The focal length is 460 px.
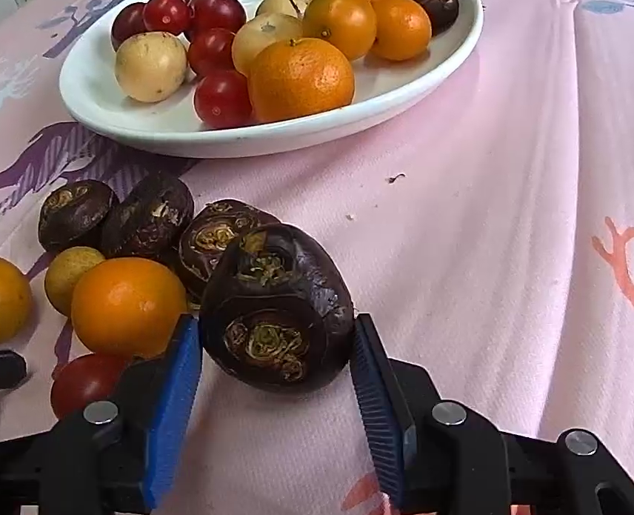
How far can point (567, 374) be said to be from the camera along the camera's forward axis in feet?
0.408

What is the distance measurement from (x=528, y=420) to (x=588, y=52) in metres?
0.227

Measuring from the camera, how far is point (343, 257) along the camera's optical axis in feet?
0.558

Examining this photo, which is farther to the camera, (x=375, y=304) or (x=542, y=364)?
(x=375, y=304)

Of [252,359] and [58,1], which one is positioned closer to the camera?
[252,359]

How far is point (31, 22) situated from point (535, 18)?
20.25 inches

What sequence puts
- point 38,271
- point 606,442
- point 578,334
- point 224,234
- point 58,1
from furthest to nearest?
point 58,1, point 38,271, point 224,234, point 578,334, point 606,442

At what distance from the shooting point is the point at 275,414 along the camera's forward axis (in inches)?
5.25

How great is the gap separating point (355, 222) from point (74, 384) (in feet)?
0.388

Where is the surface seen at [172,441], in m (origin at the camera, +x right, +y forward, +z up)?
(-0.028, 0.084, -0.038)

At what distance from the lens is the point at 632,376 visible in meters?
0.118

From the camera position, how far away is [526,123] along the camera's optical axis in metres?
0.197

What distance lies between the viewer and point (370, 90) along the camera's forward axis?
0.219 metres

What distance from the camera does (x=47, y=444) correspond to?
0.214 feet

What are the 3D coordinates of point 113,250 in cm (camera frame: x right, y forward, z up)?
(-7.6, 16.0, 0.2)

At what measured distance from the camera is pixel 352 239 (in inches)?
6.86

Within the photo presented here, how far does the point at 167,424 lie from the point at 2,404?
11.4 centimetres

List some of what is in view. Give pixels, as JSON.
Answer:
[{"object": "dark water chestnut", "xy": [275, 307]}]
